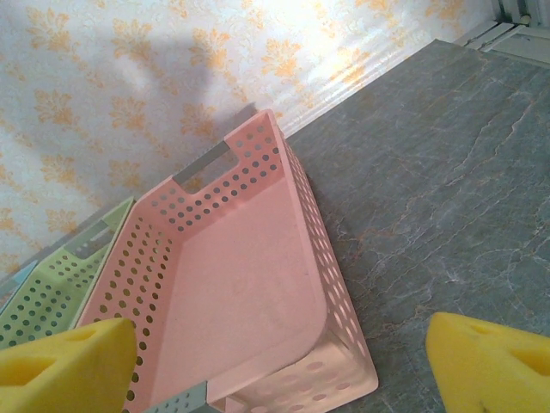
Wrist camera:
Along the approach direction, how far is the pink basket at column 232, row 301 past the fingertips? 169 millimetres.
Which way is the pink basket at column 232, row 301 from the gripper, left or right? Left.
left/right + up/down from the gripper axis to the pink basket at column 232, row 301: 43 millimetres to the left, 142 millimetres down.
